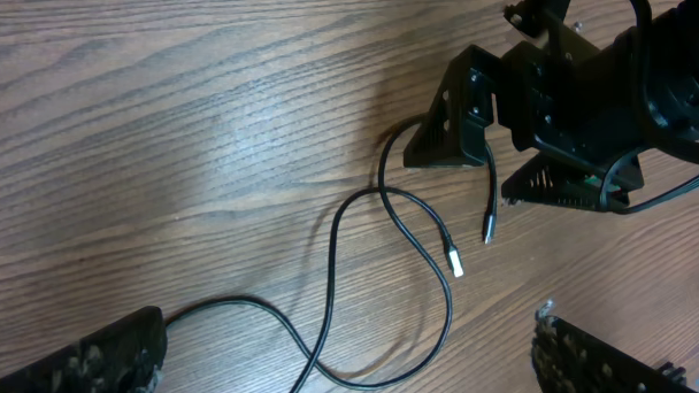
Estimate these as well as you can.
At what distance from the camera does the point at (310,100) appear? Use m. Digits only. 0.293
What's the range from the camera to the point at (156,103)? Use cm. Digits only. 25.5
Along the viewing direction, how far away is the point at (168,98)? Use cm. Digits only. 25.7
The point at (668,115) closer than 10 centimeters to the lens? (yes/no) No.
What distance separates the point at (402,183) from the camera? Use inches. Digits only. 12.9
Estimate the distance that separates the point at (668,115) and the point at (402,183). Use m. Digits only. 0.192
